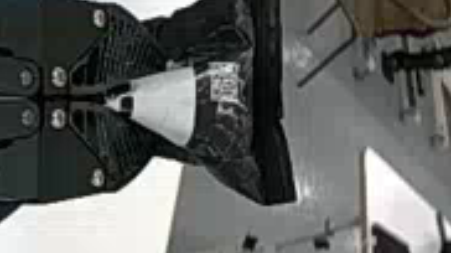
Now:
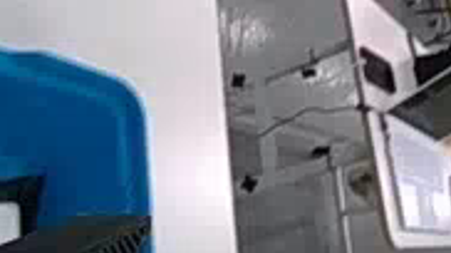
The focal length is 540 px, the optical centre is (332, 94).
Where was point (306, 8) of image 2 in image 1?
[349, 174]
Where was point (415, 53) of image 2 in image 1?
[444, 236]
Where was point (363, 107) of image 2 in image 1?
out of view
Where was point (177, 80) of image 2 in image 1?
[102, 242]
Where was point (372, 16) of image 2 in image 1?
[400, 192]
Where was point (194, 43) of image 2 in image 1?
[139, 203]
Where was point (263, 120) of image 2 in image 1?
out of view
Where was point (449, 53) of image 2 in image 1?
out of view
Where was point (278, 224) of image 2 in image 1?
out of view
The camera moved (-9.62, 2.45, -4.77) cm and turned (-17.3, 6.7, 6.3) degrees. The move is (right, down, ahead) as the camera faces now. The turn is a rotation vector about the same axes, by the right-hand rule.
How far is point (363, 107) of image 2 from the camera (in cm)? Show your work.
Same point in image 1: out of view, so can't triangulate
Depth by eye: about 107.0 cm
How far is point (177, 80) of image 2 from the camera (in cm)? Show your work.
Same point in image 1: (102, 242)
Lens distortion: small
Without the rotation = (102, 242) rotated by (17.3, -6.7, -6.3) degrees = (44, 107)
Disparity in x = 44 - 177 = -133 px
Pixels from centre = 44 - 332 = -288 px
Depth = (focal length * move right - pixels from centre * move ahead) / disparity = (540 * (-9.62) - (-288) * (-4.77)) / (-133) = (-5194.8 - 1373.76) / (-133) = -6568.56 / (-133) = 49.4 cm
